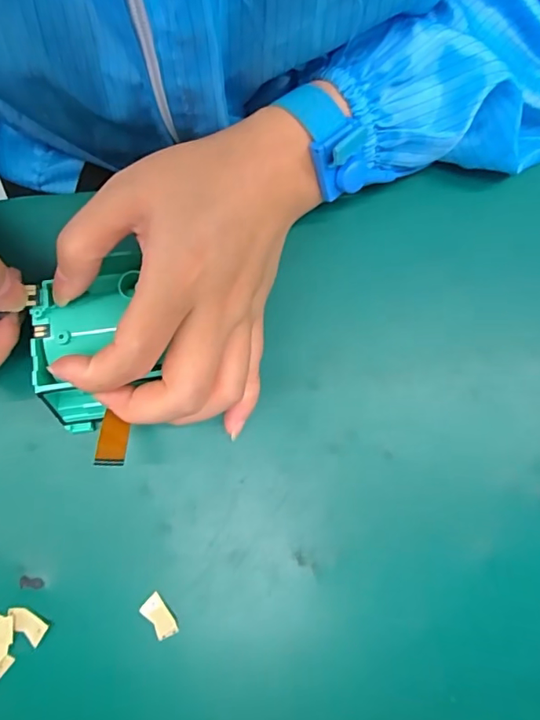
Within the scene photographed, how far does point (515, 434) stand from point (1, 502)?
0.264m

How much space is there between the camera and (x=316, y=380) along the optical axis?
267 mm

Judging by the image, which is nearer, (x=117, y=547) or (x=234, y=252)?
(x=234, y=252)

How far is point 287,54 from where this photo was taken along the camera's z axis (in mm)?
214

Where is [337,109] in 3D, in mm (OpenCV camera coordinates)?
(32, -119, 232)

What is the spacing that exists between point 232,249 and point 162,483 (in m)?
0.125

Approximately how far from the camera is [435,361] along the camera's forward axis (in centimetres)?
27.3

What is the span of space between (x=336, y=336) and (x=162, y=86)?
14.9 cm

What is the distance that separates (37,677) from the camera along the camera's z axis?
0.783 ft

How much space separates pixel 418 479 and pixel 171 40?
23.1 centimetres

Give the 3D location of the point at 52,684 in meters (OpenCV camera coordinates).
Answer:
(-0.101, 0.149, 0.239)

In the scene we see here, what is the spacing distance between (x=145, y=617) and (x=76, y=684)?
0.041m

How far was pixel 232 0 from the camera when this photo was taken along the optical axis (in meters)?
0.200

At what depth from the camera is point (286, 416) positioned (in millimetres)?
264

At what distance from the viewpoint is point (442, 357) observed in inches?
10.78

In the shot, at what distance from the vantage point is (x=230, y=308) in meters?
0.220

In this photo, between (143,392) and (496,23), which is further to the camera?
(496,23)

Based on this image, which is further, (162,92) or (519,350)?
(519,350)

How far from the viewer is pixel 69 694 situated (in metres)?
0.239

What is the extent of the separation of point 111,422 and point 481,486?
7.27 inches

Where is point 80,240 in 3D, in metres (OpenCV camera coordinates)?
(-0.082, -0.052, 0.210)
